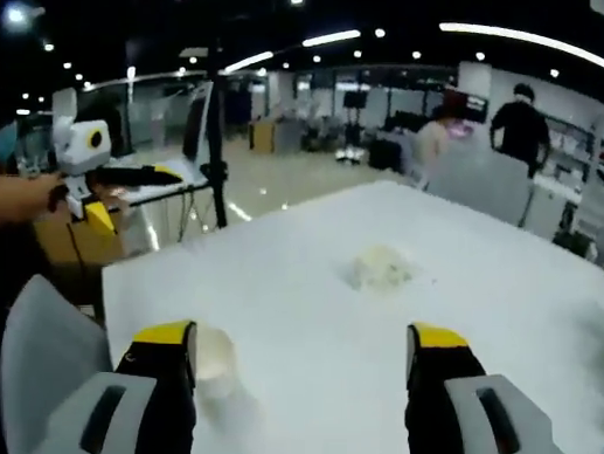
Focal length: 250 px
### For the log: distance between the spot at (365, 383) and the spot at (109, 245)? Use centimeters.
~192.2 centimeters

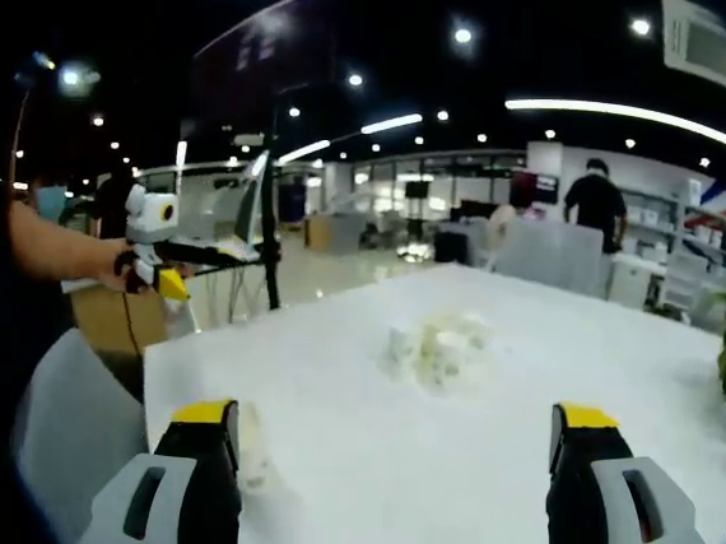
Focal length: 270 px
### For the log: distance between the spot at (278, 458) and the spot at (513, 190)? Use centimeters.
~304.6 centimeters

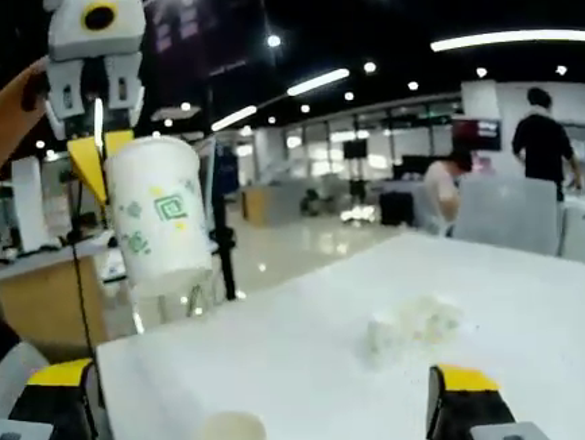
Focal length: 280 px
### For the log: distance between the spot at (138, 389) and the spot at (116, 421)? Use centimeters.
~7.8 centimeters

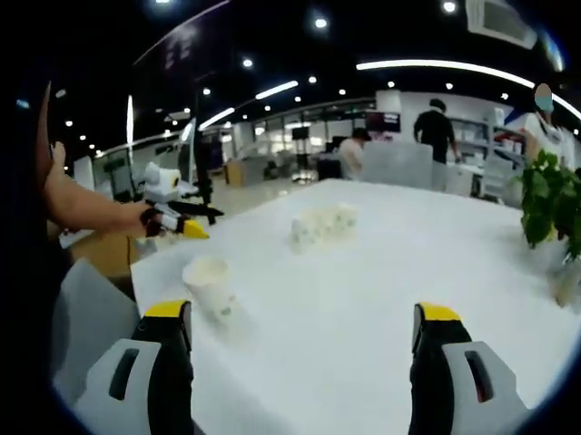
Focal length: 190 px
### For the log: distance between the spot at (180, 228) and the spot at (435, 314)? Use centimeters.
~34.7 centimeters

